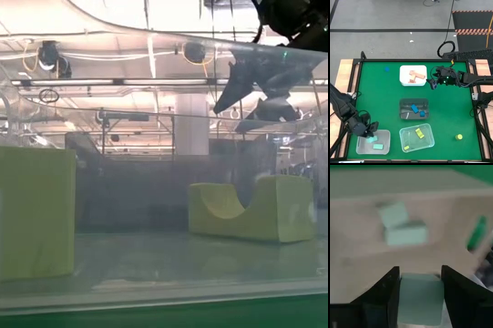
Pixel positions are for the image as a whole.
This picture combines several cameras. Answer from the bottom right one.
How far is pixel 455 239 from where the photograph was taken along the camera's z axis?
230 millimetres

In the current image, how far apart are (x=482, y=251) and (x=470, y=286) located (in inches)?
5.40

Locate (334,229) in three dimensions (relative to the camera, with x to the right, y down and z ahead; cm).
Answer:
(-10.0, -2.2, 18.4)

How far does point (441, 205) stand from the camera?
21.8 centimetres

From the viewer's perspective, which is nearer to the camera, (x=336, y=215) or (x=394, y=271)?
(x=394, y=271)

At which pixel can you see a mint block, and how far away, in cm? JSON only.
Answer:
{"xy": [420, 296], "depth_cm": 9.5}

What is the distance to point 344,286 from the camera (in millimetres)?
172

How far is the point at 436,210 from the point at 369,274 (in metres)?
0.134

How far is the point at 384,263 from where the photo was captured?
210 mm

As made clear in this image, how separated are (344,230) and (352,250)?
0.102ft

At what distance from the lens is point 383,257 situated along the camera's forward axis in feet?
0.711

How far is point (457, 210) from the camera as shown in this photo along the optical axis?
0.219 metres

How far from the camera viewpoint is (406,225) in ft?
0.671

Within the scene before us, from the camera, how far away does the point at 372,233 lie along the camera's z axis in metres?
0.212

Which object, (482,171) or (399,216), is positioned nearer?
(399,216)

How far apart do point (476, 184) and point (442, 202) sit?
2.94 inches

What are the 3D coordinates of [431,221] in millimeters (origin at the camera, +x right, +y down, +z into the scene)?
(31, -39, 235)

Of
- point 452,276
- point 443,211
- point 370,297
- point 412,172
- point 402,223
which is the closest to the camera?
point 370,297
